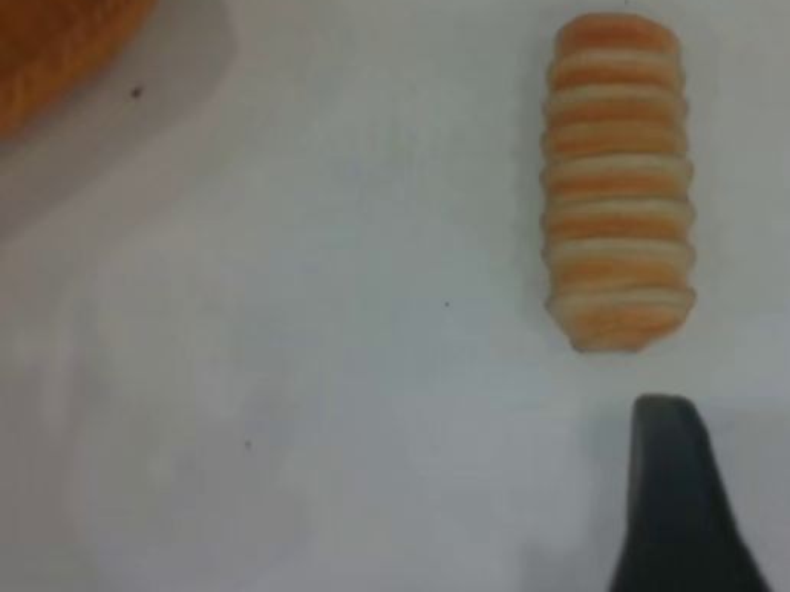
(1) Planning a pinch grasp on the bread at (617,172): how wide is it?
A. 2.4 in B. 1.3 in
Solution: A
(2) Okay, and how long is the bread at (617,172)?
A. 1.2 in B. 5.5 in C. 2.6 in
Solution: B
